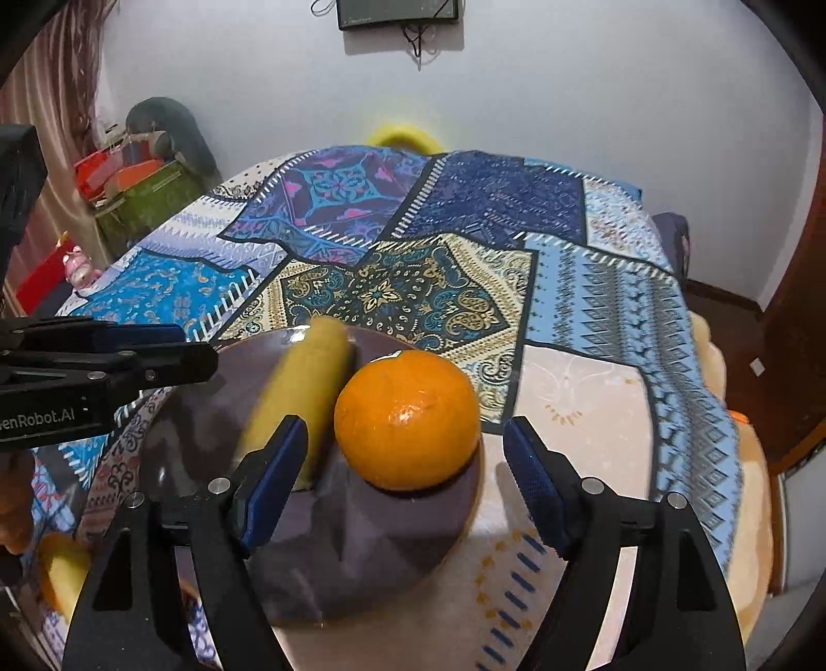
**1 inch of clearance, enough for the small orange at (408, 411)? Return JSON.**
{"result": false}

